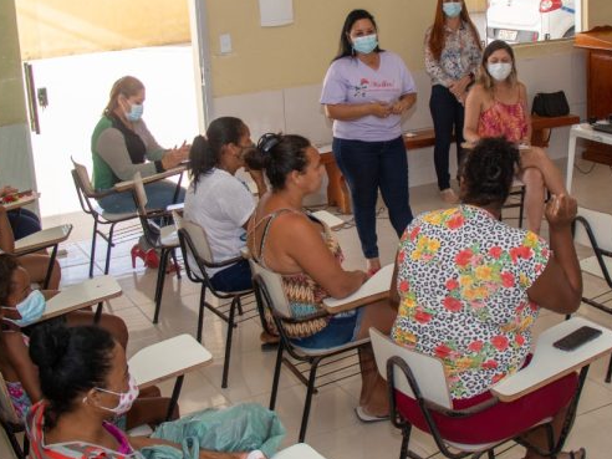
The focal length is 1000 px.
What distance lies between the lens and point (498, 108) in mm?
5857

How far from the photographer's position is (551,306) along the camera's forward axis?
3.10 metres

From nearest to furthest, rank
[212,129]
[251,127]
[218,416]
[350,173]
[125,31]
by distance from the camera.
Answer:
[218,416] → [212,129] → [350,173] → [251,127] → [125,31]

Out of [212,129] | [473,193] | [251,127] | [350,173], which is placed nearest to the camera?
[473,193]

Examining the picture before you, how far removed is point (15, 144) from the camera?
6835mm

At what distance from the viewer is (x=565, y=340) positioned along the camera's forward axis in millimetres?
3191

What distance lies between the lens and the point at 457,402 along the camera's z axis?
3.14m

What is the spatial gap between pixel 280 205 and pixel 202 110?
3.46 meters

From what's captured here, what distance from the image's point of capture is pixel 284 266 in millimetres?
3890

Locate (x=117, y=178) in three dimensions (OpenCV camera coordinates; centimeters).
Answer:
(-114, -31, 610)

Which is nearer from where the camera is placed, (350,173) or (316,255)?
(316,255)

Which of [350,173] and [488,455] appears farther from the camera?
[350,173]

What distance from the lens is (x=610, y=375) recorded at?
435 cm

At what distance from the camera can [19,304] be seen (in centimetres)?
349

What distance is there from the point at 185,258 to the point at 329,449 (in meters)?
1.37

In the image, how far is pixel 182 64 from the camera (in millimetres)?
15201

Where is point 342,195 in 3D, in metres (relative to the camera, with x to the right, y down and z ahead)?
(0.27, -0.25, 7.39)

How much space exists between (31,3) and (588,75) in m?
10.8

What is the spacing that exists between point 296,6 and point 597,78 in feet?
9.04

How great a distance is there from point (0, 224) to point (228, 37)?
2761 millimetres

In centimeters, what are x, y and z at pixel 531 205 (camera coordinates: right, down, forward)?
(126, -13, 552)

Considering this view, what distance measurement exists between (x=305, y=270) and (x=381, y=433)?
801mm
